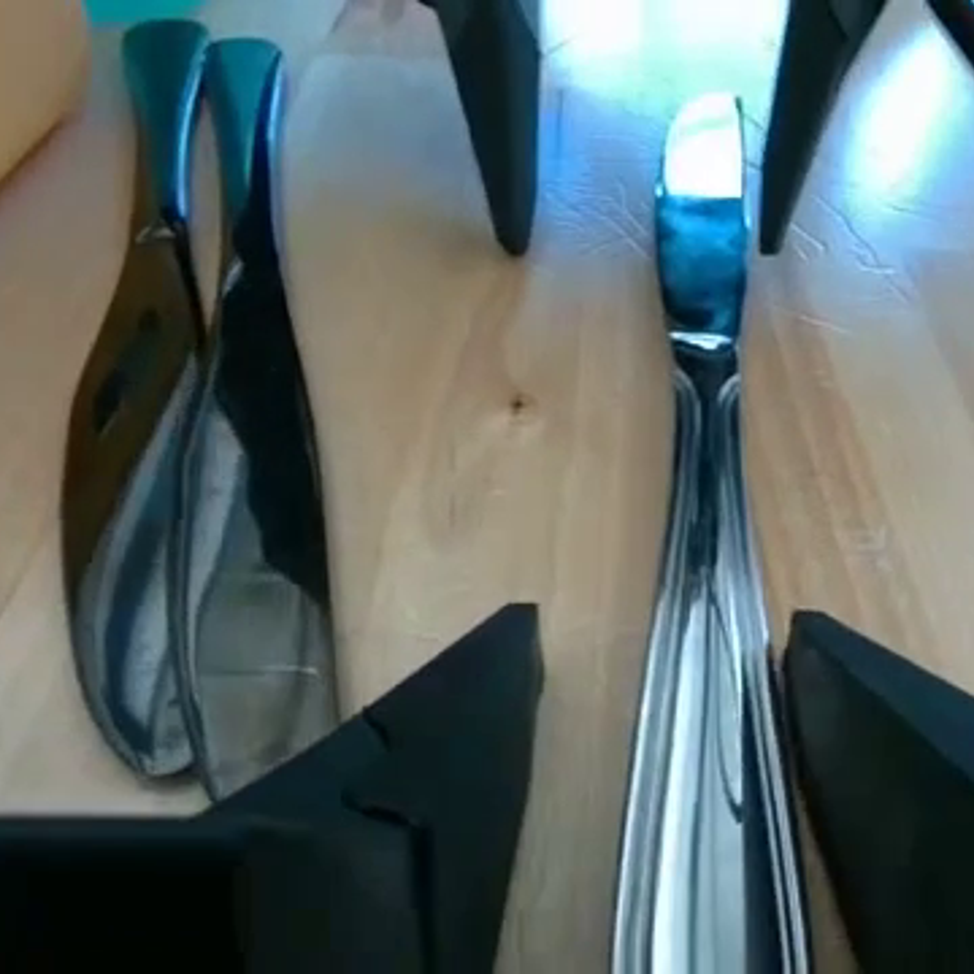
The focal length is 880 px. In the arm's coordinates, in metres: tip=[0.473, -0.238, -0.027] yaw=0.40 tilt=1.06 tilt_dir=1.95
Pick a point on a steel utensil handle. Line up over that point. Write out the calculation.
Steel utensil handle: at (691, 488)
Spot straight below the gripper: (655, 653)
Error right in the image ≈ 0.006 m
Error up in the image ≈ 0.028 m
Image right, in the arm's axes = (cos(yaw), sin(yaw)) = (cos(0.40), sin(0.40)) = (0.921, 0.389)
Image up, in the arm's axes = (-sin(yaw), cos(yaw)) = (-0.389, 0.921)
Move = error right × image right + error up × image up = 0.006 × (0.921, 0.389) + 0.028 × (-0.389, 0.921) = (-0.005, 0.028) m
New position = tip + move = (0.473, -0.238) + (-0.005, 0.028) = (0.468, -0.210) m
Distance to move = √((-0.005)² + 0.028²) = 0.028 m
Already lined up (within 0.02 m)? 0.028 ≥ 0.02, so no
